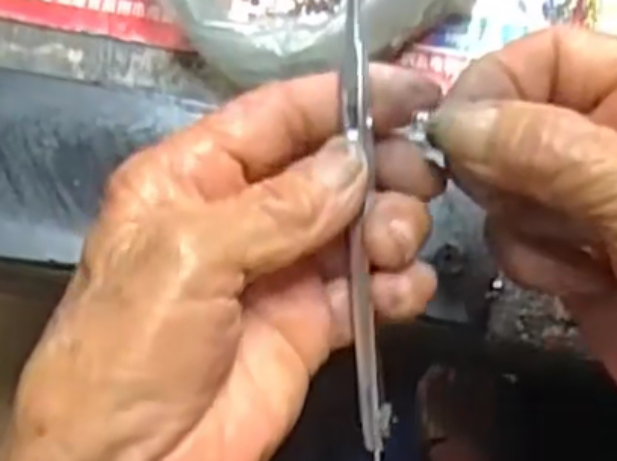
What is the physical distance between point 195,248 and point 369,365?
65mm

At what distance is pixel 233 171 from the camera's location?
225mm

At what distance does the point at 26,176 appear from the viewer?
0.924 feet

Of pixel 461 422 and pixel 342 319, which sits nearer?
pixel 342 319

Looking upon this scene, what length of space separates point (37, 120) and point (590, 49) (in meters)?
0.165

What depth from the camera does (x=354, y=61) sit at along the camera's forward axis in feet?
0.747

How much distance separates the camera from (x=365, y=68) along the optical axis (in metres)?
0.228

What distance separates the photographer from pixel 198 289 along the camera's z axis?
0.191m

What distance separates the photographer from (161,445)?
192 mm

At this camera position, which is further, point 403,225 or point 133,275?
point 403,225

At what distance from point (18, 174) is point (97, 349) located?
0.111 meters

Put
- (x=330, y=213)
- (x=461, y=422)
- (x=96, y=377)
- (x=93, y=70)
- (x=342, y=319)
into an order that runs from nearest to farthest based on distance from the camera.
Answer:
(x=96, y=377) < (x=330, y=213) < (x=342, y=319) < (x=93, y=70) < (x=461, y=422)

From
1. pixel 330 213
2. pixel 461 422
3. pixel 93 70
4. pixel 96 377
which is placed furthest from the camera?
pixel 461 422

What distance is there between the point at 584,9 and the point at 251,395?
20.0 cm

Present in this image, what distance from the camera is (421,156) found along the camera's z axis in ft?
0.769

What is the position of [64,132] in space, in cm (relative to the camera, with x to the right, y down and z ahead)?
(-7.4, -3.0, 28.7)

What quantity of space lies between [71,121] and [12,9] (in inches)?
2.08

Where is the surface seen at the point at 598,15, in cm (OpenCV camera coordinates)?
(10.4, -7.7, 32.7)

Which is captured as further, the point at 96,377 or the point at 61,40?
the point at 61,40

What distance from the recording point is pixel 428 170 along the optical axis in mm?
234

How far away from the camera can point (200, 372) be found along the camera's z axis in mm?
194

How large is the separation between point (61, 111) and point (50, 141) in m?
0.010

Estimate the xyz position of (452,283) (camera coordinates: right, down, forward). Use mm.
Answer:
(45, 16, 284)
